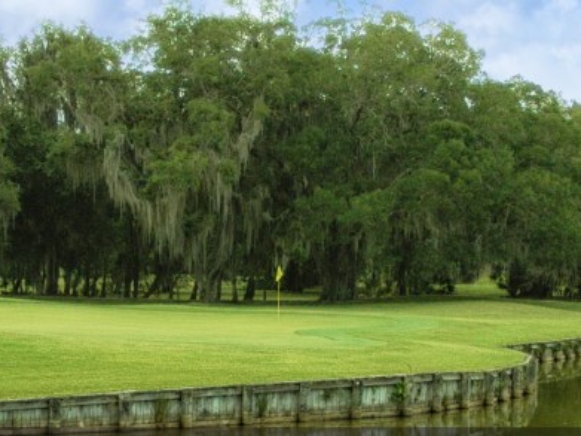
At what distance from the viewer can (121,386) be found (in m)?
21.0

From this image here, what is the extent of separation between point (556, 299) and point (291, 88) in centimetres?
1911

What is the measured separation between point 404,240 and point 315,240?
553 centimetres

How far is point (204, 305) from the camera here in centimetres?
4993

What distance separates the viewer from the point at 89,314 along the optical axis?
130ft

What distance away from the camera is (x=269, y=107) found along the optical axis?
54028mm

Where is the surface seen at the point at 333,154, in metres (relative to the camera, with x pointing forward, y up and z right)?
(53.00, 2.51, 1.69)

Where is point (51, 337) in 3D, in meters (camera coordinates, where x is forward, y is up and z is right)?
(27.25, -2.42, -4.86)

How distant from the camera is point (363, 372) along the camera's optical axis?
2397 centimetres

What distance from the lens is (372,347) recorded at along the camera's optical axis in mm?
28886

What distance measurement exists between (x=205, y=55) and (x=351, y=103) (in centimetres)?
615

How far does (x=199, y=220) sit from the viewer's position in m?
52.4

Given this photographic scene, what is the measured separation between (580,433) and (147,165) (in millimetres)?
31588

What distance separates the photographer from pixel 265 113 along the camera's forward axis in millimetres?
51336

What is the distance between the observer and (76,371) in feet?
74.0

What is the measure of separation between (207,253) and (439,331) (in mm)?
20485

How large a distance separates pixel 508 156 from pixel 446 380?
31.2m

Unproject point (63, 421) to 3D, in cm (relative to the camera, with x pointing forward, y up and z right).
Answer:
(1906, -289, -323)
